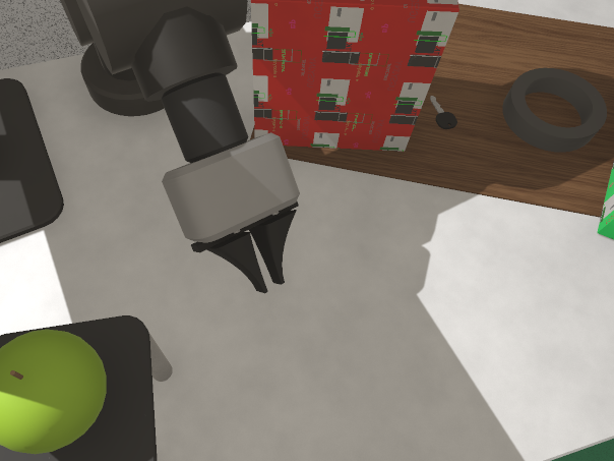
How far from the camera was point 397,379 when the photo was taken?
46.1 centimetres

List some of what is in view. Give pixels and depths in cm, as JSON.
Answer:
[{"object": "box", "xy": [347, 47], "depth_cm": 45.6}, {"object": "key", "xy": [443, 116], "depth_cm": 61.0}]

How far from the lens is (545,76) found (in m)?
0.622

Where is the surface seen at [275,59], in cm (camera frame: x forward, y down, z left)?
(46.7, -15.7, 2.9)

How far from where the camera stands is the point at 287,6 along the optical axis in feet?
1.375

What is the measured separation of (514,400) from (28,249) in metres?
0.485

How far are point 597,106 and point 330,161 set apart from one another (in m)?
0.312

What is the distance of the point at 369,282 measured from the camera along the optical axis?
50.5 cm

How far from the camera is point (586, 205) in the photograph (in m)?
0.566

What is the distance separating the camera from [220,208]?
345 millimetres

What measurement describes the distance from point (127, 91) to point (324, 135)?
8.92 inches

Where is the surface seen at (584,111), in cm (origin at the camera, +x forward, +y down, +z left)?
(62.0, -13.9, -32.4)

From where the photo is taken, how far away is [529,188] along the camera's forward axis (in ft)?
1.874

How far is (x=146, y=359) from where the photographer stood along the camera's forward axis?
1.096 ft
